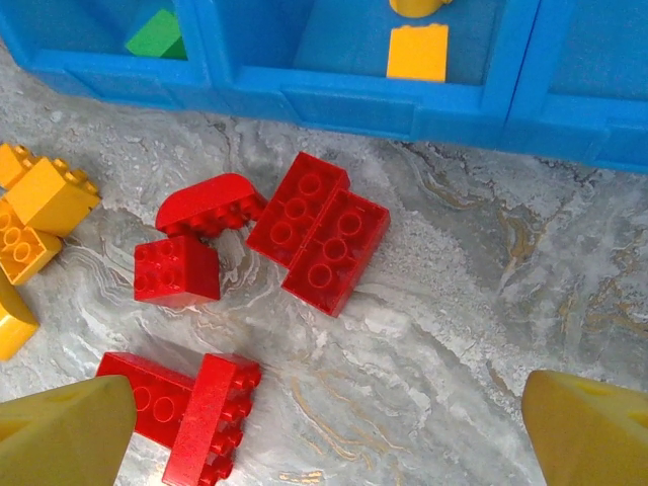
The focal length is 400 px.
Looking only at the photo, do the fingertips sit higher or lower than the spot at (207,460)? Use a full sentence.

The fingertips are higher in the photo.

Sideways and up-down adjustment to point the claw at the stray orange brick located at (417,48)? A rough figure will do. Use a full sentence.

Lining up the fingers on the stray orange brick located at (417,48) means moving them 51 mm right and 77 mm up.

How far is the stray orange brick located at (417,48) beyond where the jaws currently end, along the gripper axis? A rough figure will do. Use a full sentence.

Along the gripper's pointing direction, the stray orange brick located at (417,48) lies ahead of the fingertips by 173 mm.

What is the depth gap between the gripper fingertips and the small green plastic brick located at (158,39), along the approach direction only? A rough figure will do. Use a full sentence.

Along where the gripper points, the separation between its tips and the small green plastic brick located at (158,39) is 230 mm.

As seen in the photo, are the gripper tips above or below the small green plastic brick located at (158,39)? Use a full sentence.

The gripper tips appear below the small green plastic brick located at (158,39) in the photo.

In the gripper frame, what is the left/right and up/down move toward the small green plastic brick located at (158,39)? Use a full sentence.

Aligning the claw with the small green plastic brick located at (158,39) in the tool frame takes 113 mm left and 83 mm up.

